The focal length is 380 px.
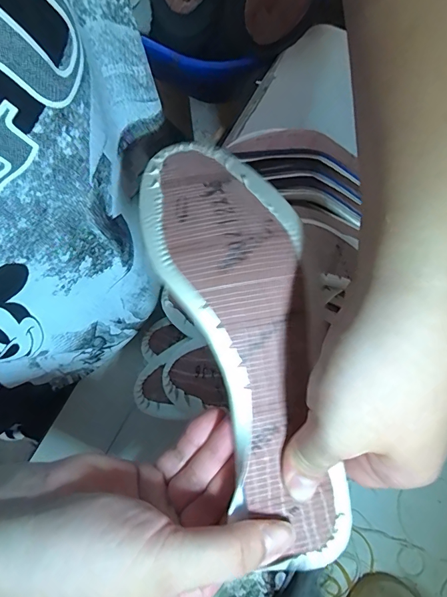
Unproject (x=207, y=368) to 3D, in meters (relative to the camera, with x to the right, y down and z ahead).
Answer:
(-0.012, 0.055, 0.296)

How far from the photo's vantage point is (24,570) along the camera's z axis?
0.14 meters

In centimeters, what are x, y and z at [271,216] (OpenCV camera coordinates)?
(2.4, -4.1, 19.2)

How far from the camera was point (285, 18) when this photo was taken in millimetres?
483

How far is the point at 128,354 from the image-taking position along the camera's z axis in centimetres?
40.2

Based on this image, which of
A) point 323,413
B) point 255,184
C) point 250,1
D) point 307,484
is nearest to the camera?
point 323,413

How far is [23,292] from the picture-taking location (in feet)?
0.72

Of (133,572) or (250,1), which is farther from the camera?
(250,1)

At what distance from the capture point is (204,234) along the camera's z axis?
0.611 feet

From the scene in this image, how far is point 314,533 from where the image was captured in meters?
0.18

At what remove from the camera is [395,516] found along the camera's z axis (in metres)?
0.35

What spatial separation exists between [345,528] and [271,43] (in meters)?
0.54

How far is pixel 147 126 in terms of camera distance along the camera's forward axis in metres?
0.25

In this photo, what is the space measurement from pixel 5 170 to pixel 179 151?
9.1 centimetres

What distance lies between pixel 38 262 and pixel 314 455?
17.3cm

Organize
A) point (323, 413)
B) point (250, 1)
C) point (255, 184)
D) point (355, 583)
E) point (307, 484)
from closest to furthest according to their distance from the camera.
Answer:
1. point (323, 413)
2. point (307, 484)
3. point (255, 184)
4. point (355, 583)
5. point (250, 1)

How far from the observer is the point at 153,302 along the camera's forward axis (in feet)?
1.18

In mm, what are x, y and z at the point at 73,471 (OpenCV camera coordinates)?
(-71, 82, 181)

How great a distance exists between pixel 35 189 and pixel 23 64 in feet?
0.19

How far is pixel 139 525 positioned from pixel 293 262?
134 millimetres

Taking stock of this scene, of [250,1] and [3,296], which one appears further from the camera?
[250,1]

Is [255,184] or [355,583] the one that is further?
[355,583]

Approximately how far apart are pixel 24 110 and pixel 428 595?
457mm
